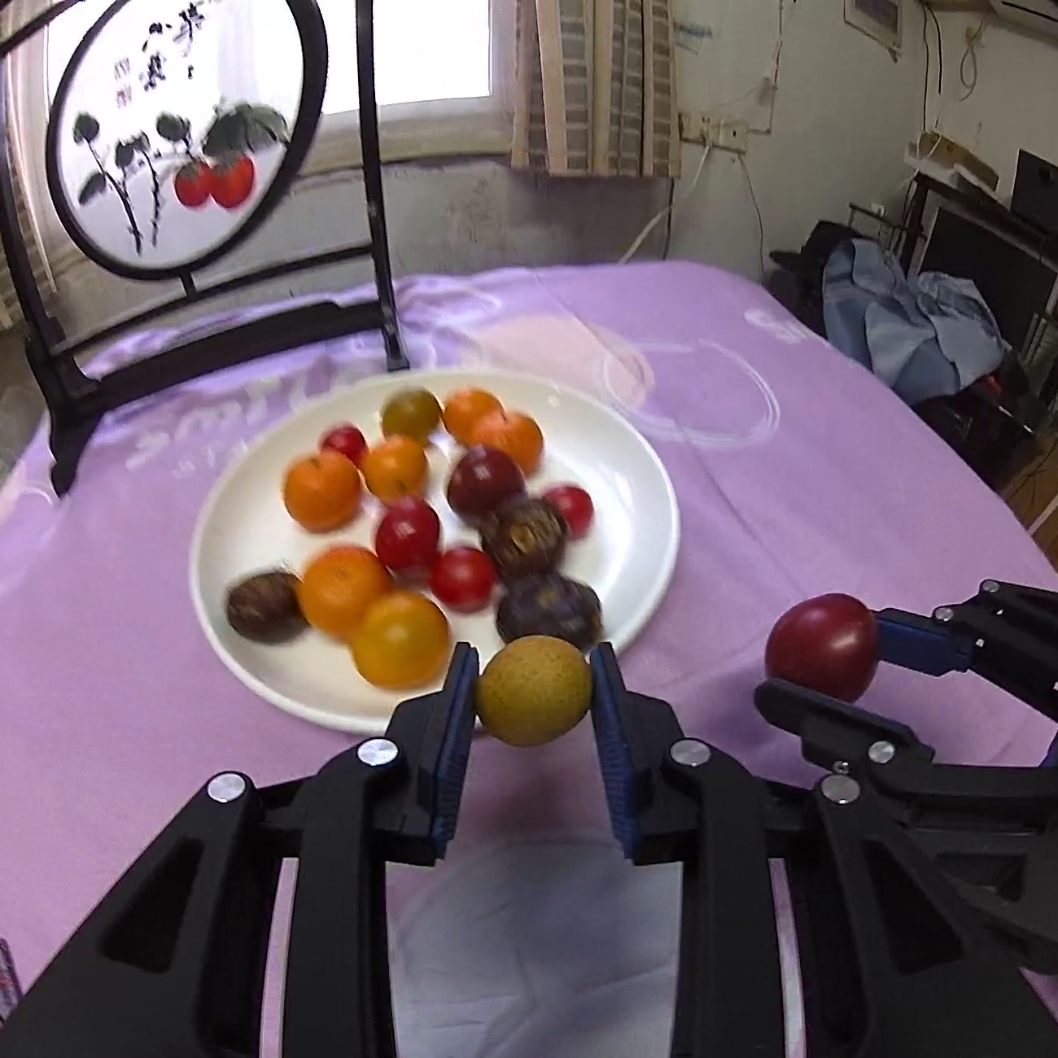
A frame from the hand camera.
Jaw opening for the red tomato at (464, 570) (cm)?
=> approx. 2.8 cm
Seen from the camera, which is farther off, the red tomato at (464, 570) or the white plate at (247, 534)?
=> the white plate
